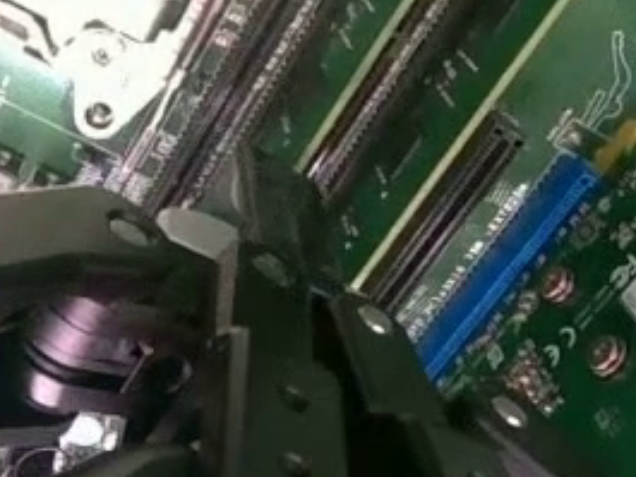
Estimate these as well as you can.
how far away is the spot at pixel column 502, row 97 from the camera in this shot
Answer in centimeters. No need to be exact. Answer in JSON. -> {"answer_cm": 19}
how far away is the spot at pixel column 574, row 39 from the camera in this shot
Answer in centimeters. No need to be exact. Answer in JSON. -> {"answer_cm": 18}
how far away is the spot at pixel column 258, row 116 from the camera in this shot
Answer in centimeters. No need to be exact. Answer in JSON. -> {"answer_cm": 18}
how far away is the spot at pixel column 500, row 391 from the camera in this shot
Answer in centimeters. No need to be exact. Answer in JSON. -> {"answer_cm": 13}
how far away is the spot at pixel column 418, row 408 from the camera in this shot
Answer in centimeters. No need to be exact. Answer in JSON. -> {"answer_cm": 12}
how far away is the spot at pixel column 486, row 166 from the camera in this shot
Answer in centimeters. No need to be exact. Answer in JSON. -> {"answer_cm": 19}
